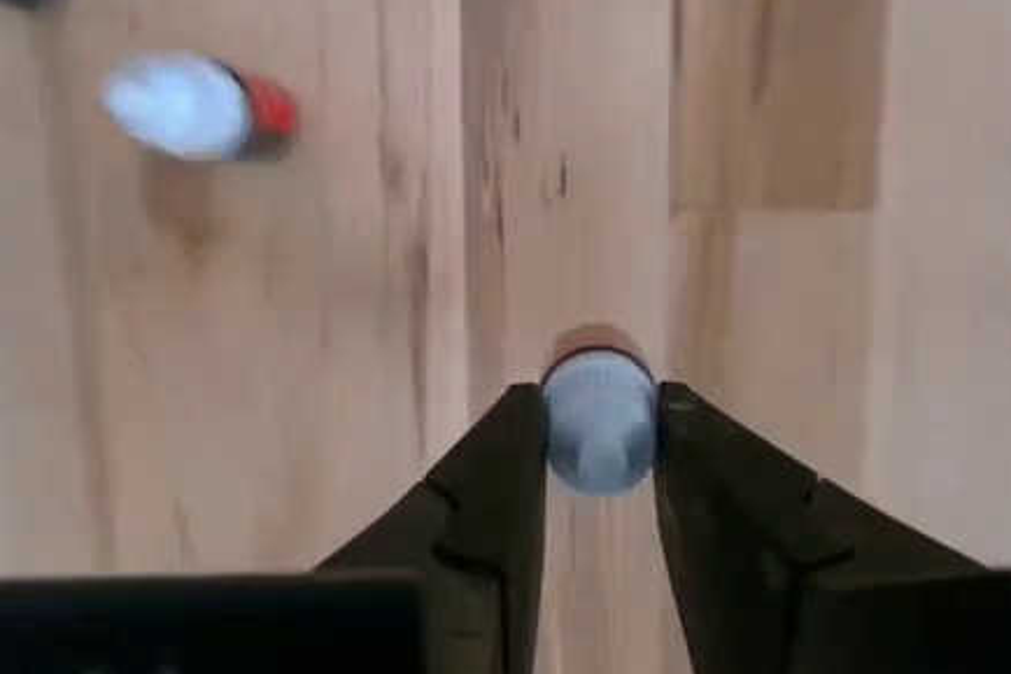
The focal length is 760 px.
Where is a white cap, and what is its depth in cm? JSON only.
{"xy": [599, 383], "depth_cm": 10.2}
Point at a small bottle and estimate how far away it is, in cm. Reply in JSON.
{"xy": [206, 110], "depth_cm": 13.2}
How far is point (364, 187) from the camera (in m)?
0.167
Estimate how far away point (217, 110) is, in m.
0.135
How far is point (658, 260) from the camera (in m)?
0.164
